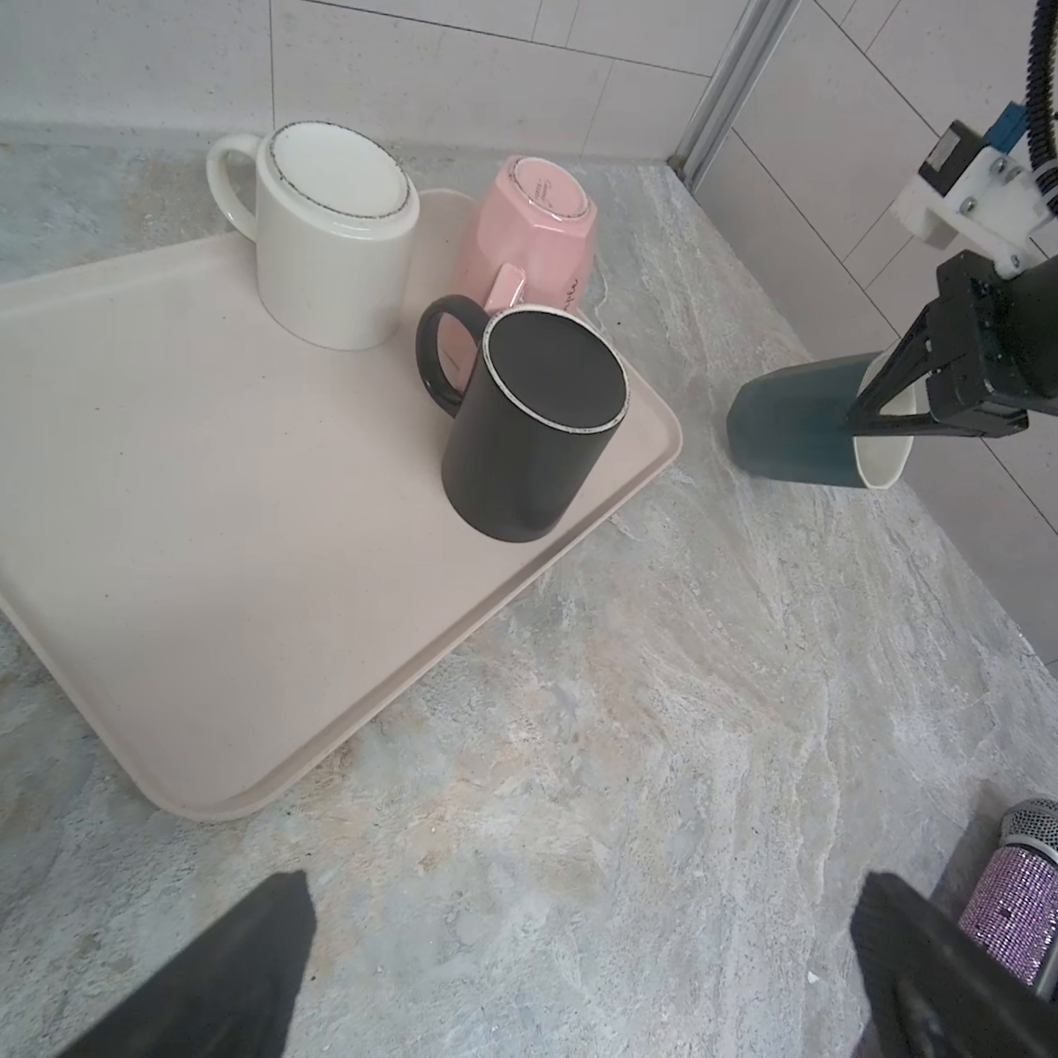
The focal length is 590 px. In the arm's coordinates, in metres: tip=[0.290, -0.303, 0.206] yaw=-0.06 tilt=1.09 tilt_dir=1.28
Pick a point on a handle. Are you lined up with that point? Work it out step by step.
Handle: at (227, 200)
Spot straight below the gripper: (398, 936)
Offset right in the image ≈ -0.162 m
Offset up in the image ≈ 0.338 m
Image right, in the arm's axes = (cos(yaw), sin(yaw)) = (cos(-0.06), sin(-0.06)) = (0.998, -0.060)
Image up, in the arm's axes = (-sin(yaw), cos(yaw)) = (0.060, 0.998)
Move = offset right * image right + offset up * image up = -0.162 * (0.998, -0.060) + 0.338 * (0.060, 0.998) = (-0.141, 0.347) m
Goal = tip + move = (0.290, -0.303) + (-0.141, 0.347) = (0.149, 0.044) m
Length of the move = sqrt((-0.141)^2 + 0.347^2) = 0.375 m
Lined up (within 0.02 m)? 0.375 >= 0.02, so no
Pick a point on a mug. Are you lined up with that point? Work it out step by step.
Mug: at (332, 218)
Spot straight below the gripper: (398, 936)
Offset right in the image ≈ -0.096 m
Offset up in the image ≈ 0.288 m
Image right, in the arm's axes = (cos(yaw), sin(yaw)) = (cos(-0.06), sin(-0.06)) = (0.998, -0.060)
Image up, in the arm's axes = (-sin(yaw), cos(yaw)) = (0.060, 0.998)
Move = offset right * image right + offset up * image up = -0.096 * (0.998, -0.060) + 0.288 * (0.060, 0.998) = (-0.079, 0.293) m
Goal = tip + move = (0.290, -0.303) + (-0.079, 0.293) = (0.211, -0.010) m
Length of the move = sqrt((-0.079)^2 + 0.293^2) = 0.303 m
Lined up (within 0.02 m)? 0.303 >= 0.02, so no
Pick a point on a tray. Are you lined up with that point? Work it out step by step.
Tray: at (174, 475)
Spot straight below the gripper: (398, 936)
Offset right in the image ≈ -0.139 m
Offset up in the image ≈ 0.179 m
Image right, in the arm's axes = (cos(yaw), sin(yaw)) = (cos(-0.06), sin(-0.06)) = (0.998, -0.060)
Image up, in the arm's axes = (-sin(yaw), cos(yaw)) = (0.060, 0.998)
Move = offset right * image right + offset up * image up = -0.139 * (0.998, -0.060) + 0.179 * (0.060, 0.998) = (-0.128, 0.187) m
Goal = tip + move = (0.290, -0.303) + (-0.128, 0.187) = (0.162, -0.116) m
Length of the move = sqrt((-0.128)^2 + 0.187^2) = 0.227 m
Lined up (within 0.02 m)? 0.227 >= 0.02, so no
